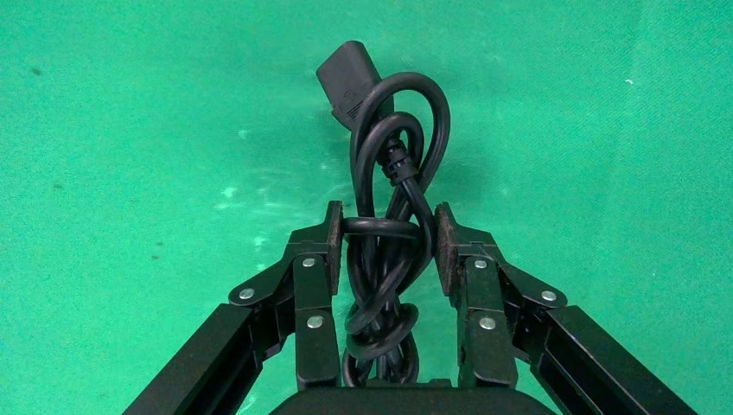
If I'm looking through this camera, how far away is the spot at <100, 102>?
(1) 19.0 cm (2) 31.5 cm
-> 1
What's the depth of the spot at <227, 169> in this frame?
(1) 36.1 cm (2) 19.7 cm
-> 2
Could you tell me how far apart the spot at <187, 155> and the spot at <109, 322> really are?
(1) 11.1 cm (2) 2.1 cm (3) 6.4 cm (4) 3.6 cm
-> 1
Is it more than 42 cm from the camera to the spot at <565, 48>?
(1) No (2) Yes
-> 1
